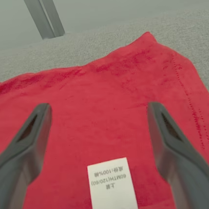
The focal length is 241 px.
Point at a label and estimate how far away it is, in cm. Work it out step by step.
Location: (112, 189)
Opposite edges: (90, 193), (132, 184)
Span in the image = sqrt((132 - 90)**2 + (193 - 184)**2) = 43 px
Real span ~ 2.7 cm
Distance from the camera = focal length * real span / span in the image = 241 * 2.7 / 43 = 15.1 cm
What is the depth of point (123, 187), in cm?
14.6
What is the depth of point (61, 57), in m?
0.322
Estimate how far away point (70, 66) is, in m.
0.294
